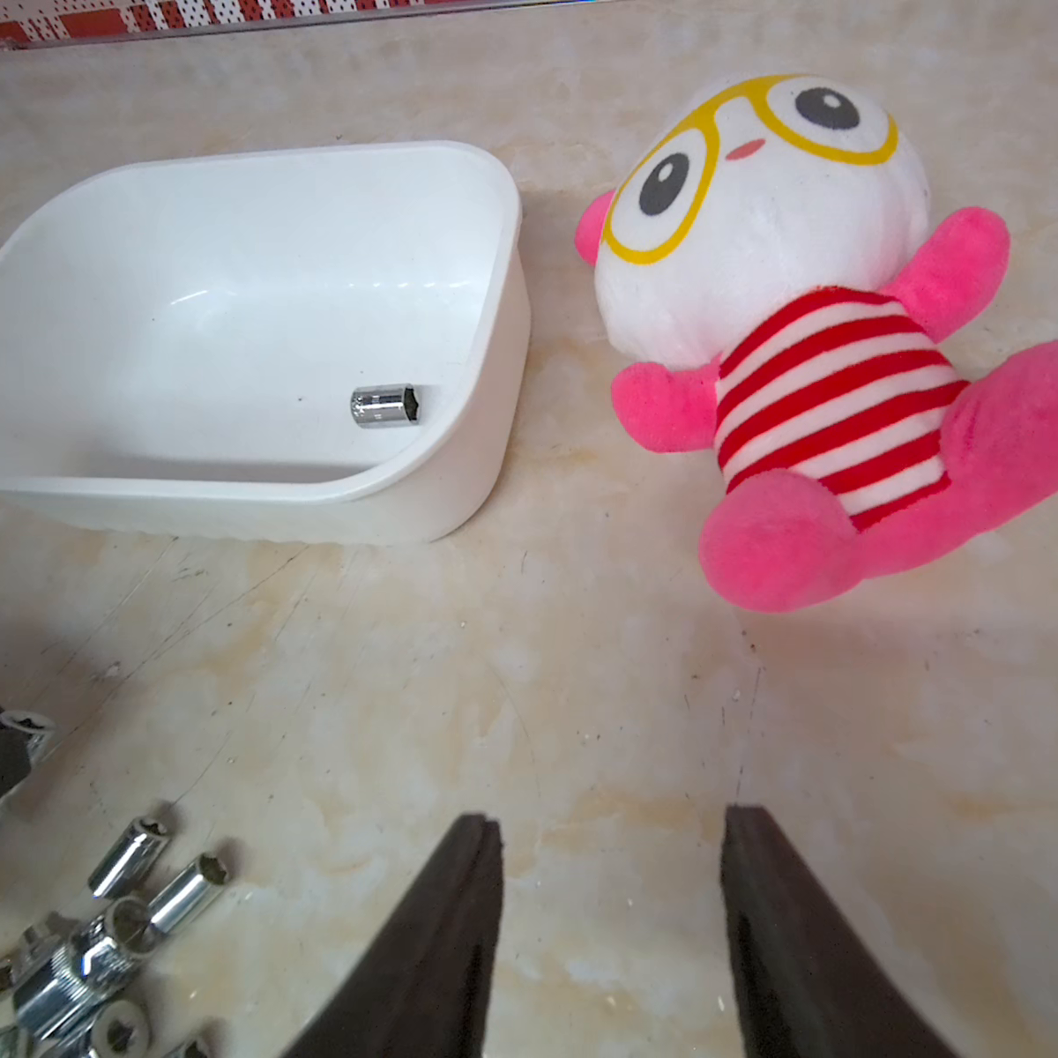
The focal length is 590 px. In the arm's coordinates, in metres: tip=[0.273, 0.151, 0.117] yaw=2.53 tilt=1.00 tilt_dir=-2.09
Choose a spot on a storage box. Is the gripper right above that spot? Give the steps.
Storage box: pixel (210, 495)
Going straight down, the gripper lands at: (653, 877)
Gap right in the picture ≈ -0.137 m
Gap up in the picture ≈ 0.099 m
Picture right, in the arm's axes = (cos(yaw), sin(yaw)) = (cos(2.53), sin(2.53)) = (-0.819, 0.574)
Picture up, in the arm's axes = (-sin(yaw), cos(yaw)) = (-0.574, -0.819)
Move = gap right · picture right + gap up · picture up = -0.137 · (-0.819, 0.574) + 0.099 · (-0.574, -0.819) = (0.055, -0.160) m
Goal = tip + move = (0.273, 0.151) + (0.055, -0.160) = (0.328, -0.009) m
Length of the move = √(0.055² + (-0.160)²) = 0.169 m
Lined up (within 0.02 m)? 0.169 ≥ 0.02, so no
